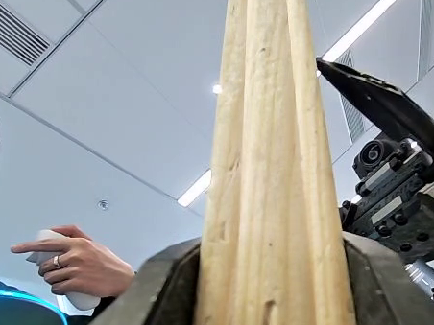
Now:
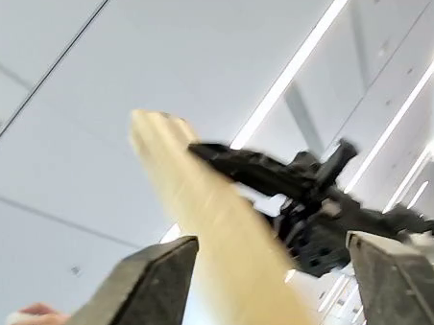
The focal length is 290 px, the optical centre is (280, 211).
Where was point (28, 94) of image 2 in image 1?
[80, 17]
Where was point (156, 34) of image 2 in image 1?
out of view
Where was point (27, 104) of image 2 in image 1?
[78, 29]
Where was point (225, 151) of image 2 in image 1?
moved
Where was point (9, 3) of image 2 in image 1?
out of view
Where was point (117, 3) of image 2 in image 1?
out of view
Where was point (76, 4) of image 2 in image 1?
out of view
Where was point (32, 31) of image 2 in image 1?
out of view
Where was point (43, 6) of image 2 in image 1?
out of view
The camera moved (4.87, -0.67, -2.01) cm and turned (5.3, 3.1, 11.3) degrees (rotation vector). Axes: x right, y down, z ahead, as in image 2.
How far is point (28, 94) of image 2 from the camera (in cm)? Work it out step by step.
Same point in image 1: (80, 17)
Lens distortion: small
Corrected for the turn = (80, 17) rotated by (-5.3, -3.1, -11.3) degrees = (35, 89)
Parallax in x = 35 - 28 = 7 px, too small to triangulate
Estimated depth ≈ 116.9 cm
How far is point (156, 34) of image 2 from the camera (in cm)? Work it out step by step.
Same point in image 1: out of view, so can't triangulate
Estimated depth ≈ 135.0 cm
